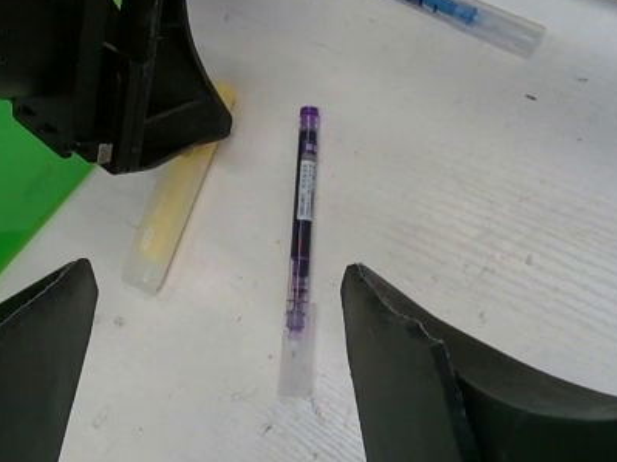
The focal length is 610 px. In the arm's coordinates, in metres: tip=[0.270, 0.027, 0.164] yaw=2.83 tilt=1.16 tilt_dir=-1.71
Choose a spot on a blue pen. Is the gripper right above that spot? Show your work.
Blue pen: at (487, 23)
Where the gripper would land: (347, 316)
Error right in the image ≈ 0.073 m
Error up in the image ≈ 0.134 m
Image right, in the arm's axes = (cos(yaw), sin(yaw)) = (cos(2.83), sin(2.83)) = (-0.952, 0.307)
Image up, in the arm's axes = (-sin(yaw), cos(yaw)) = (-0.307, -0.952)
Move = error right * image right + error up * image up = 0.073 * (-0.952, 0.307) + 0.134 * (-0.307, -0.952) = (-0.111, -0.105) m
New position = tip + move = (0.270, 0.027) + (-0.111, -0.105) = (0.159, -0.078) m
Length of the move = sqrt((-0.111)^2 + (-0.105)^2) = 0.153 m
Lined up (within 0.02 m)? 0.153 >= 0.02, so no
